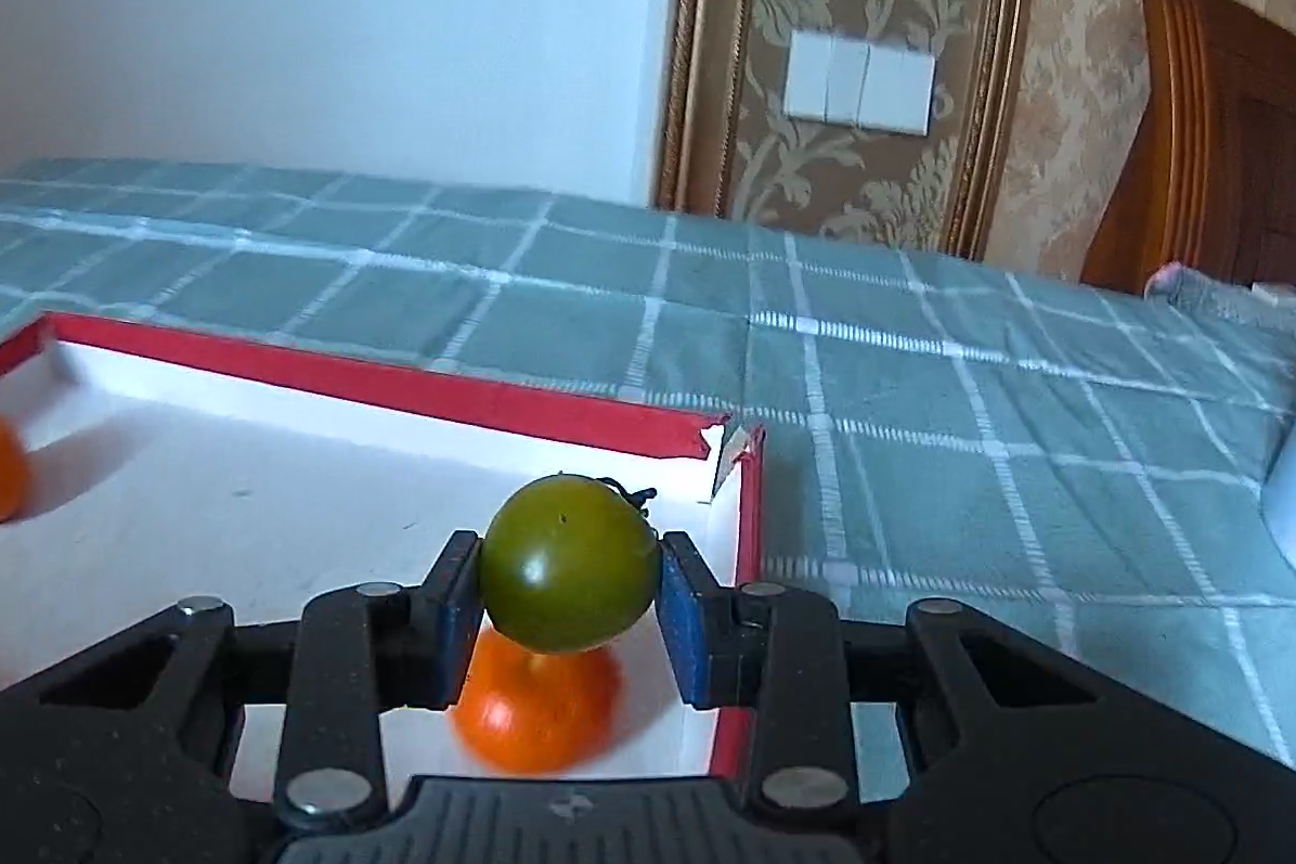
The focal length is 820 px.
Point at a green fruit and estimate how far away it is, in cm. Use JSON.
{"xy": [567, 553], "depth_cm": 12.5}
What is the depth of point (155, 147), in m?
0.84
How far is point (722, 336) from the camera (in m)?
0.43
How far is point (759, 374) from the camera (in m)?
0.40
